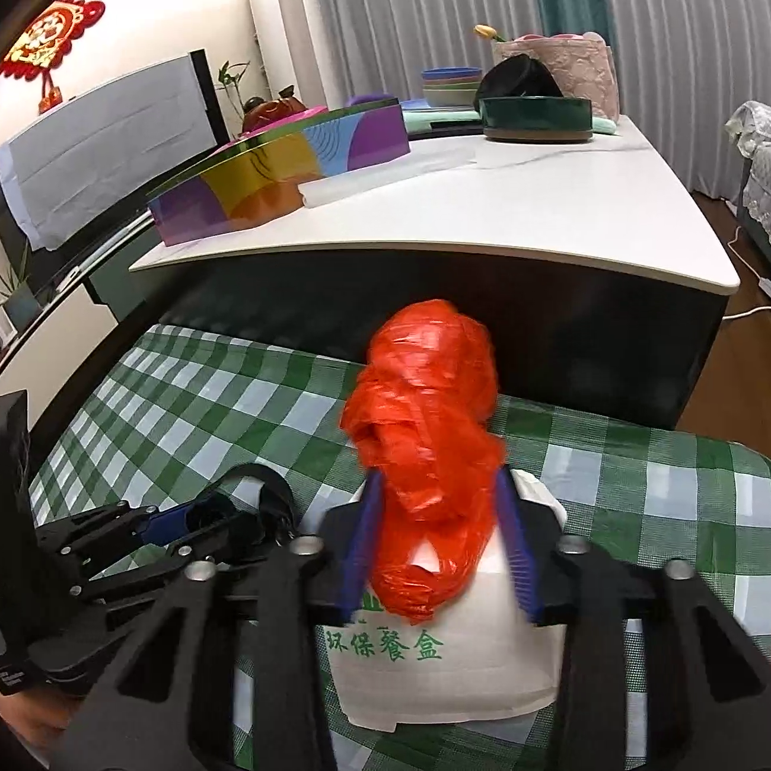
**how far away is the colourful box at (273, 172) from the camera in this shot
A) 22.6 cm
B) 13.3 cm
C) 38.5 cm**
A)

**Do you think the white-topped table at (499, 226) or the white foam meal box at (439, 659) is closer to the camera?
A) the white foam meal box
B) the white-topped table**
A)

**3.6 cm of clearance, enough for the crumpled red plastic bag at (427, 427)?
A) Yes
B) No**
B)

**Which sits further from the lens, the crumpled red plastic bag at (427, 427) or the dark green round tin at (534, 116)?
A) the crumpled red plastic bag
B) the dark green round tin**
B)

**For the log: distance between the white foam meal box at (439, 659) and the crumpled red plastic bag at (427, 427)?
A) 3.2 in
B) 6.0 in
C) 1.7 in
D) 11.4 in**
A)

